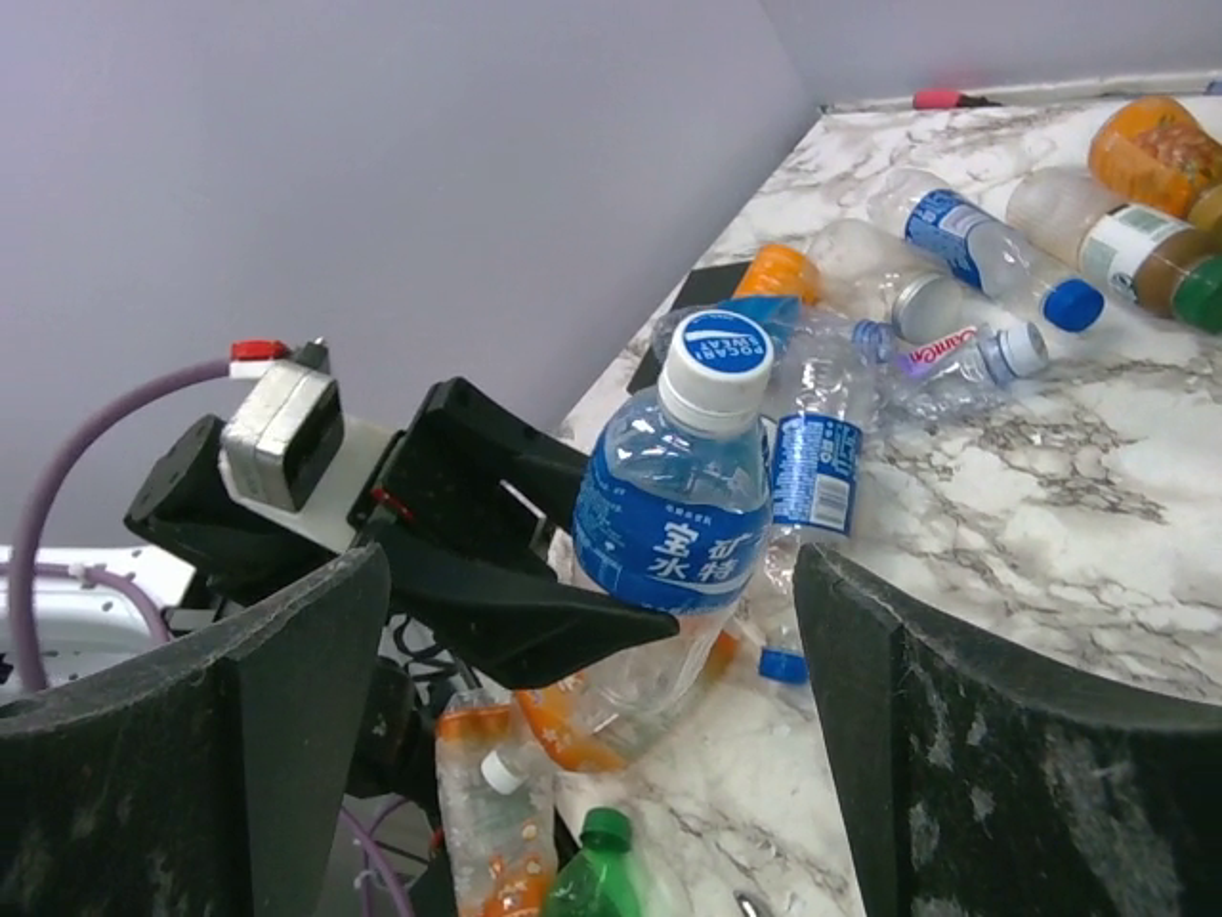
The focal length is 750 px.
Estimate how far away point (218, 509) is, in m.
0.315
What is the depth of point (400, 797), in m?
0.630
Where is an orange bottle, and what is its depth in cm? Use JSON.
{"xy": [778, 272], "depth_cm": 63.8}
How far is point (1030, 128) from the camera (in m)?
0.636
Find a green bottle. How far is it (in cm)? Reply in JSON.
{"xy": [592, 887], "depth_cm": 44.8}
